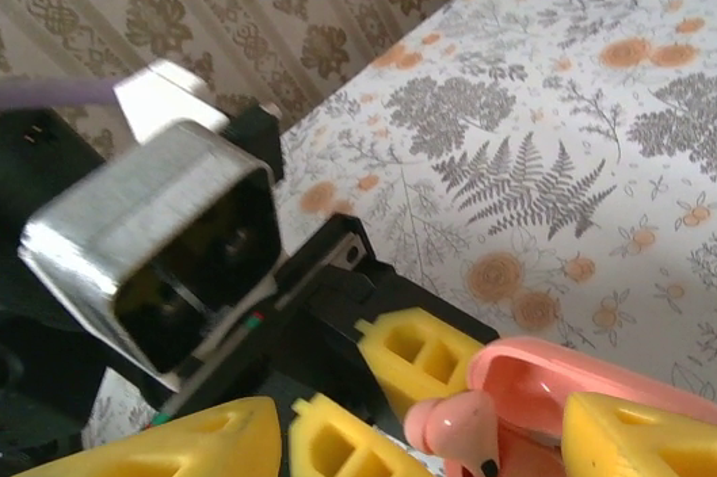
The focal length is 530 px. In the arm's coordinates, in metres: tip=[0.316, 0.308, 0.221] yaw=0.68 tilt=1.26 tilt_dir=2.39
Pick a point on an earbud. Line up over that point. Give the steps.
Earbud: pixel (454, 427)
Going straight down, the gripper lands at: (475, 472)
Error right in the picture: about -0.001 m
Error up in the picture: about 0.007 m
Picture right, in the arm's axes = (cos(yaw), sin(yaw)) = (cos(0.68), sin(0.68)) = (0.778, 0.629)
Picture up, in the arm's axes = (-sin(yaw), cos(yaw)) = (-0.629, 0.778)
Move = error right * picture right + error up * picture up = -0.001 * (0.778, 0.629) + 0.007 * (-0.629, 0.778) = (-0.005, 0.005) m
New position = tip + move = (0.316, 0.308) + (-0.005, 0.005) = (0.311, 0.313) m
Length of the move = sqrt((-0.005)^2 + 0.005^2) = 0.007 m
Lined up already (within 0.02 m)? 0.007 < 0.02, so yes
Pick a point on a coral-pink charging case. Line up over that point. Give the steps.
Coral-pink charging case: pixel (529, 374)
Going straight down, the gripper lands at: (475, 472)
Error right in the picture: about 0.016 m
Error up in the picture: about 0.018 m
Picture right, in the arm's axes = (cos(yaw), sin(yaw)) = (cos(0.68), sin(0.68)) = (0.778, 0.629)
Picture up, in the arm's axes = (-sin(yaw), cos(yaw)) = (-0.629, 0.778)
Move = error right * picture right + error up * picture up = 0.016 * (0.778, 0.629) + 0.018 * (-0.629, 0.778) = (0.001, 0.024) m
New position = tip + move = (0.316, 0.308) + (0.001, 0.024) = (0.317, 0.332) m
Length of the move = sqrt(0.001^2 + 0.024^2) = 0.024 m
Lined up already (within 0.02 m)? 0.024 >= 0.02, so no
